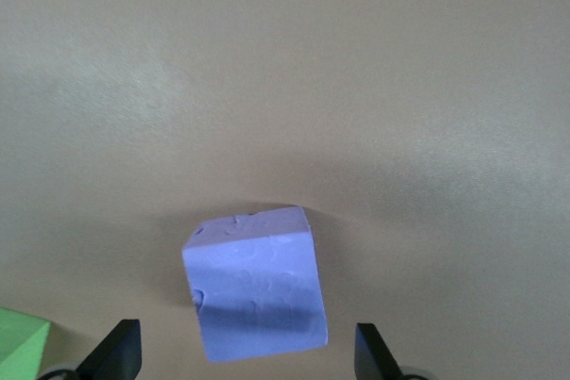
Up or down from the gripper's aim in the wrist cam: how far to the purple block (inches)?
up: 1.3 inches
Is the green cube still farther away than 2.7 inches along the line the tool tip is pointing?
no
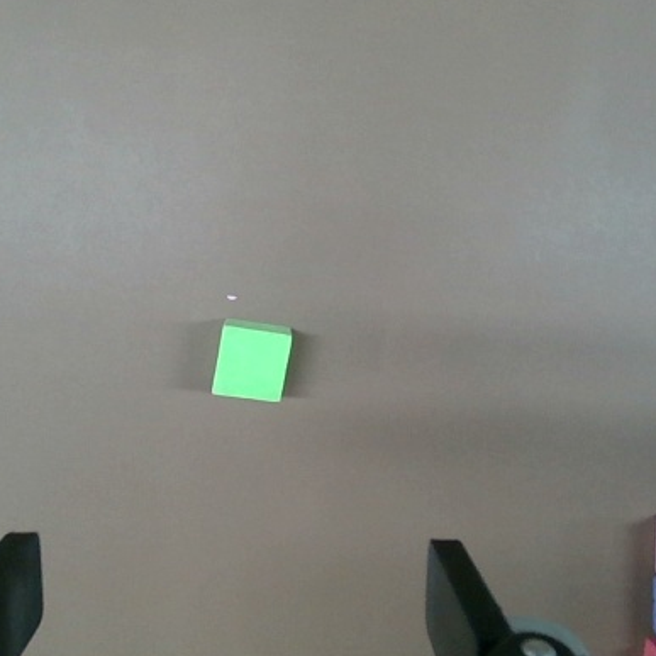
Up or down from the gripper's aim in the wrist cam: how far to the green cube (inches)?
up: 0.2 inches
Is the green cube still farther away than 8 inches along the line the tool tip is pointing?
yes
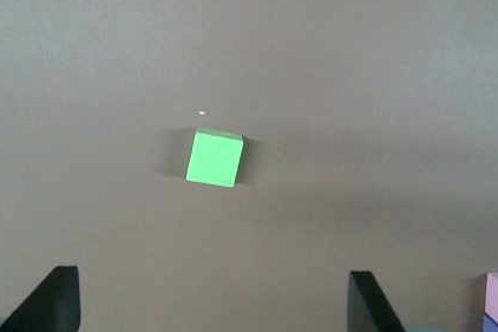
Is the green cube still farther away than 10 inches along the line the tool tip is pointing?
yes
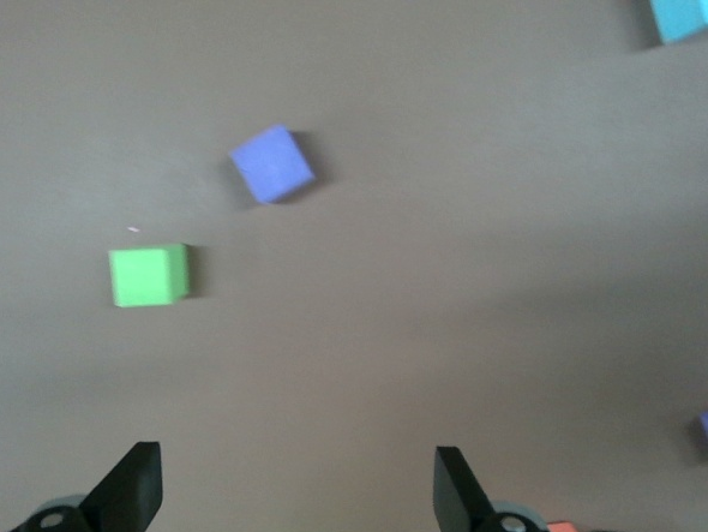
Is the green cube still farther away than 5.6 inches along the line the tool tip is pointing?
yes
